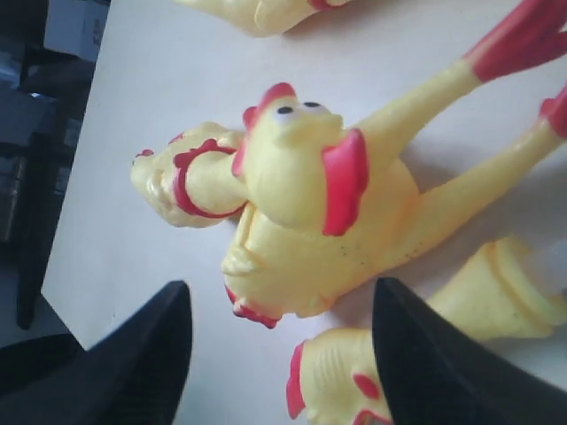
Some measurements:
Could you tell me how far apart the spot at pixel 194,73 and the spot at pixel 17,217 really are? Use a full sentence.
=> The estimated distance from the spot at pixel 17,217 to the spot at pixel 194,73 is 150.9 centimeters.
Which is nearer to us in this shot, the spot at pixel 48,391 or the spot at pixel 194,73? Use a full sentence.
=> In the depth comparison of the spot at pixel 48,391 and the spot at pixel 194,73, the closer one is the spot at pixel 48,391.
Is the spot at pixel 386,208 less than 10 centimeters out from the lens? Write 1 for yes and 0 for no.
=> 0
How far are the spot at pixel 512,45 and the spot at pixel 451,171 from each other? Use a full sentence.
=> The spot at pixel 512,45 and the spot at pixel 451,171 sit about 9.2 centimeters from each other.
How do the spot at pixel 512,45 and the spot at pixel 451,171 compare, which is closer to the camera? Use a full sentence.
=> Checking the spot at pixel 512,45 against the spot at pixel 451,171, the one with less depth is the spot at pixel 512,45.
I want to know how far the spot at pixel 463,298 is from the camera. Use a full sentence.
=> Looking through the camera, the spot at pixel 463,298 is about 19.1 centimeters away.
Need depth of the spot at pixel 17,217 from the camera. Tell me briefly.
=> The depth of the spot at pixel 17,217 is 169.0 centimeters.
how far between the spot at pixel 386,208 and the spot at pixel 463,298
Use a full sentence.
=> From the spot at pixel 386,208 to the spot at pixel 463,298 it is 5.2 centimeters.
